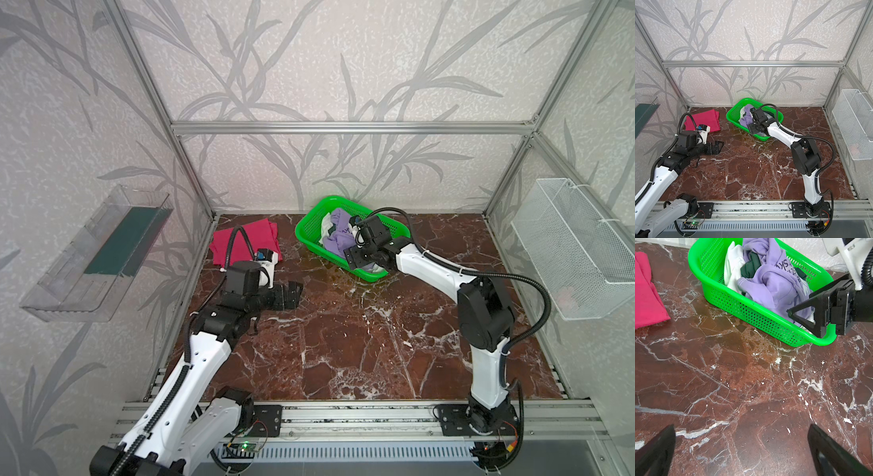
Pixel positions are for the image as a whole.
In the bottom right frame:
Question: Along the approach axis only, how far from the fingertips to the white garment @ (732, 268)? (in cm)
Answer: Looking down the gripper's axis, the fingertips are behind the white garment @ (732, 268) by 32.5 centimeters.

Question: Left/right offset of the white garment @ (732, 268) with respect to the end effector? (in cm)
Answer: Taken left-right from the claw, the white garment @ (732, 268) is located 1.6 centimeters to the left.

